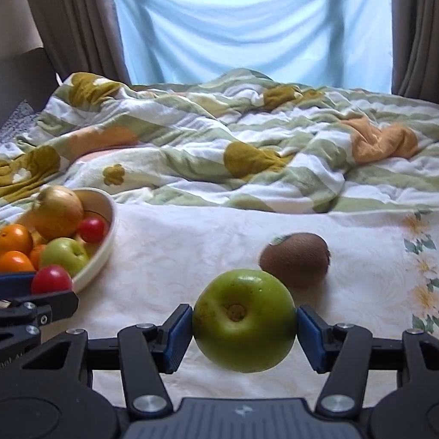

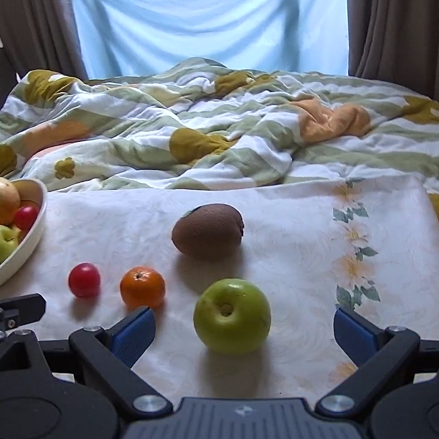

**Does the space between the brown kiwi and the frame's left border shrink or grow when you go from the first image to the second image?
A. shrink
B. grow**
A

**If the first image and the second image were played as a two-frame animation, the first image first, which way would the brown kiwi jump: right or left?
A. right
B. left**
B

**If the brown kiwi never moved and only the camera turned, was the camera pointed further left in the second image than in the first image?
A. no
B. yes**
A

